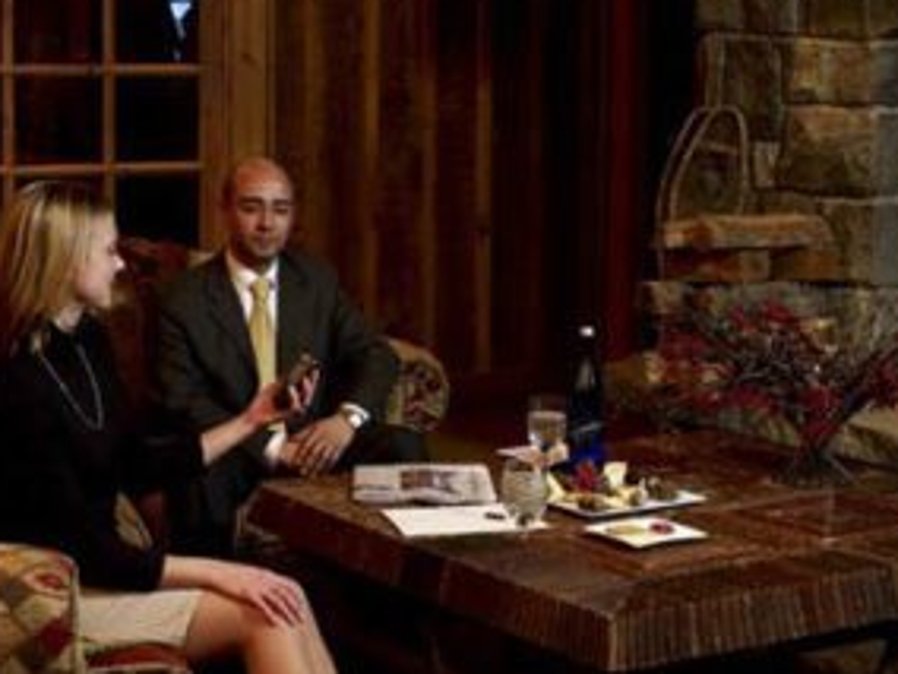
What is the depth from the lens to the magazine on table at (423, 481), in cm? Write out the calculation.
Edge pixels: (349, 483), (493, 483)
Real span across the line of sight ≈ 23.8 cm
Span in the image = 493 − 349 = 144 px
Focal length ≈ 2450 px
Depth = focal length × real span / span in the image = 2450 × 23.8 / 144 = 404.9 cm
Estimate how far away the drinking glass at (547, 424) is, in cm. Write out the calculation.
Edge pixels: (547, 394), (548, 464)
Real span across the line of sight ≈ 11.7 cm
Span in the image = √((548 − 547)² + (464 − 394)²) = 70 px
Depth = focal length × real span / span in the image = 2450 × 11.7 / 70 = 409.5 cm
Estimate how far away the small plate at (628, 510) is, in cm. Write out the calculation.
Edge pixels: (549, 510), (707, 497)
Real span across the line of sight ≈ 25.7 cm
Span in the image = √((707 − 549)² + (510 − 497)²) = 159 px
Depth = focal length × real span / span in the image = 2450 × 25.7 / 159 = 396.0 cm
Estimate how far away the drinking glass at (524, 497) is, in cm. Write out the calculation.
Edge pixels: (524, 459), (524, 528)
Real span across the line of sight ≈ 10.9 cm
Span in the image = 528 − 459 = 69 px
Depth = focal length × real span / span in the image = 2450 × 10.9 / 69 = 387.0 cm
